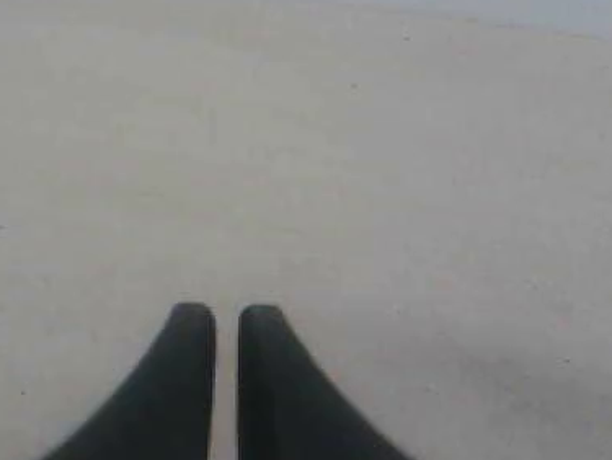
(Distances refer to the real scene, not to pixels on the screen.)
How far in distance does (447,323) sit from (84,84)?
279mm

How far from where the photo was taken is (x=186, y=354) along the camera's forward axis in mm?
97

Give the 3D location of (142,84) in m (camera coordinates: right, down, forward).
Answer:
(-0.107, -0.096, 0.516)

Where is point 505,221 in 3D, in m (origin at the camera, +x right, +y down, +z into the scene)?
(0.108, -0.005, 0.452)

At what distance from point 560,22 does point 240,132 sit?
0.997 ft

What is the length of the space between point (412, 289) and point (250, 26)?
0.289 metres

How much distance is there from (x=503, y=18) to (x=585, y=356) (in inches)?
13.67

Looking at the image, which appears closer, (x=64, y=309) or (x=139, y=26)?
(x=64, y=309)

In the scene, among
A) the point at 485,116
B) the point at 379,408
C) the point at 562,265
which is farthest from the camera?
the point at 485,116

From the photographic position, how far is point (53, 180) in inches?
16.75

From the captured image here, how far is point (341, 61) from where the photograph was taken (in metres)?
0.575

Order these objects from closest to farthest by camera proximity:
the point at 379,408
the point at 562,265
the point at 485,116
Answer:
the point at 379,408 → the point at 562,265 → the point at 485,116

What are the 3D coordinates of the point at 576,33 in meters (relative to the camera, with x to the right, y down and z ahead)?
(0.213, -0.156, 0.648)

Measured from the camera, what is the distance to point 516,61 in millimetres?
609

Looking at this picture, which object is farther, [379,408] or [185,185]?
[185,185]

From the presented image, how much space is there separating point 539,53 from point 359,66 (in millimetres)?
148

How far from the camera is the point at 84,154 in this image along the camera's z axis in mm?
448

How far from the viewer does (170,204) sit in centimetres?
42.4

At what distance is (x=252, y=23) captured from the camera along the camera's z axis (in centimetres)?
60.7

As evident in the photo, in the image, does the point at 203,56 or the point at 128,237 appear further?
the point at 203,56

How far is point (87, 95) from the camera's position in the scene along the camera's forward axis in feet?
1.630

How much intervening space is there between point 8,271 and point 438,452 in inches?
8.09

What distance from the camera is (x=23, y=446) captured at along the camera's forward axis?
0.988 ft
